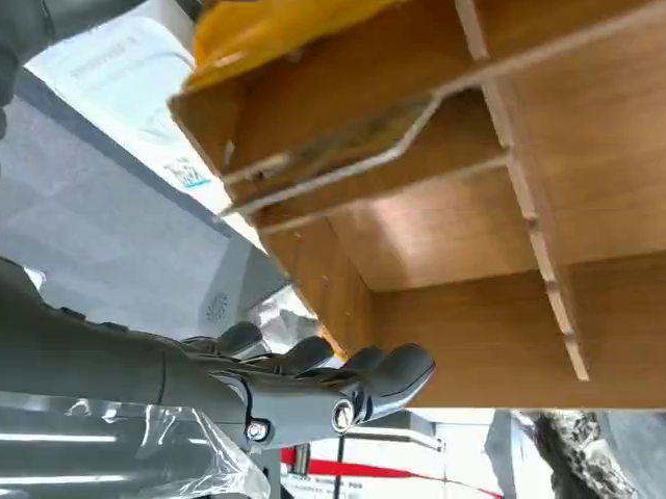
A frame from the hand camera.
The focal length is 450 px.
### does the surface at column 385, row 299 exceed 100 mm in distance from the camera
yes

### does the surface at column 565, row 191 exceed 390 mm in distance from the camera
no

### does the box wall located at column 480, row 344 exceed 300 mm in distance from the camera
no

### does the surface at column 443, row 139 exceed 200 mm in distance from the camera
no

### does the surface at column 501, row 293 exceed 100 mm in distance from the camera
yes

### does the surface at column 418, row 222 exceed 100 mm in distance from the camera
yes

